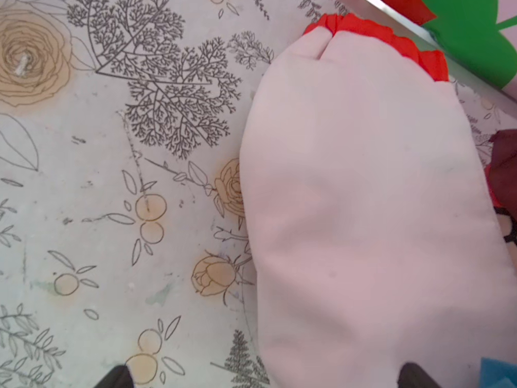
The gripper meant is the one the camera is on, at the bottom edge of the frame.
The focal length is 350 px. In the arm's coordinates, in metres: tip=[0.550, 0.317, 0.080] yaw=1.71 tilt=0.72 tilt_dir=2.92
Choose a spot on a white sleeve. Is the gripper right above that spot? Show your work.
White sleeve: pixel (355, 209)
Where the gripper would land: (219, 341)
Error right in the picture ≈ 0.048 m
Error up in the picture ≈ 0.052 m
Picture right, in the arm's axes = (cos(yaw), sin(yaw)) = (cos(1.71), sin(1.71)) = (-0.139, 0.990)
Picture up, in the arm's axes = (-sin(yaw), cos(yaw)) = (-0.990, -0.139)
Move = error right × picture right + error up × picture up = 0.048 × (-0.139, 0.990) + 0.052 × (-0.990, -0.139) = (-0.058, 0.040) m
Target = tip + move = (0.550, 0.317) + (-0.058, 0.040) = (0.492, 0.357) m
Distance to move = √((-0.058)² + 0.040²) = 0.070 m
Lined up (within 0.02 m)? 0.070 ≥ 0.02, so no
